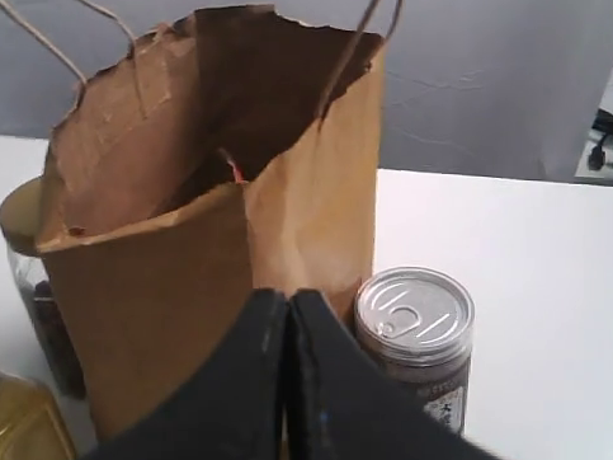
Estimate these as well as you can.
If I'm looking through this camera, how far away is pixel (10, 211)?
0.451 m
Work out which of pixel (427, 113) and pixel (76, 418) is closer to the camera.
Pixel (76, 418)
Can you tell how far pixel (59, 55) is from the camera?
1.087 m
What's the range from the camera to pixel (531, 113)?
1.063 m
